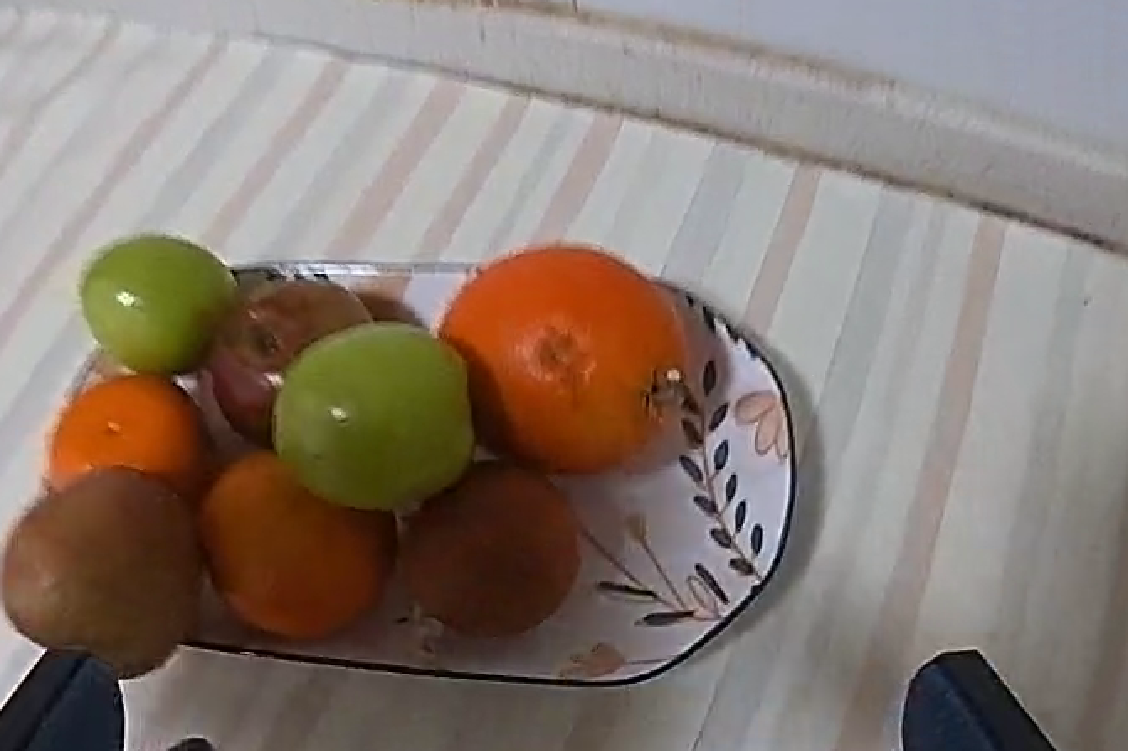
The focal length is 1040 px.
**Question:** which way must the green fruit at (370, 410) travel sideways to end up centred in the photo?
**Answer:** right

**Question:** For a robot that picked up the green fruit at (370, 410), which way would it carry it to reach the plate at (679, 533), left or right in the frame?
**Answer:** right

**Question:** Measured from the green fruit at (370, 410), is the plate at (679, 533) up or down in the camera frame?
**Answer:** down

